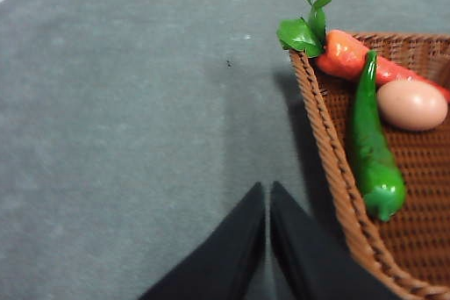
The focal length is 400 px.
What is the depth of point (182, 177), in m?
0.309
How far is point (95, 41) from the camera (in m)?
0.512
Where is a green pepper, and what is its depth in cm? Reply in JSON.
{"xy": [379, 179], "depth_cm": 25.2}
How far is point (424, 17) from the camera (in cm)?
66.0
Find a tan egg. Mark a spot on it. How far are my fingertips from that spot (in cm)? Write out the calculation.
Where the fingertips would meet: pixel (271, 192), depth ≈ 12.3 cm
Tan egg: pixel (412, 105), depth ≈ 33.4 cm
Forward = object depth − fingertip depth = 33.4 − 12.3 = 21.1 cm
Right of the fingertips ≈ 12.0 cm
Down from the fingertips ≈ -2.2 cm
Distance = √(forward² + right² + down²) = √(21.1² + 12.0² + (-2.2)²) = 24.4 cm
